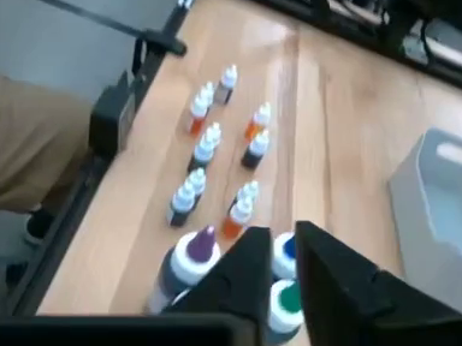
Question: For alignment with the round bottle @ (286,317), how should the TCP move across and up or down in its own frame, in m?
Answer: 0.013 to the right; 0.098 down

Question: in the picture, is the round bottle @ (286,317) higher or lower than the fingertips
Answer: Lower

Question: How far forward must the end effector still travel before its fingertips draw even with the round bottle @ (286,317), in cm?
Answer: 7.9

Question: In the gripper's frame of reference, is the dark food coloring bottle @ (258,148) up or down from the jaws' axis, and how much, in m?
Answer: 0.064 down

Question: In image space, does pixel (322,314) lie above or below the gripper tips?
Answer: Below

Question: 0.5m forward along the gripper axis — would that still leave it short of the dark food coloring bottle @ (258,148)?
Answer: No

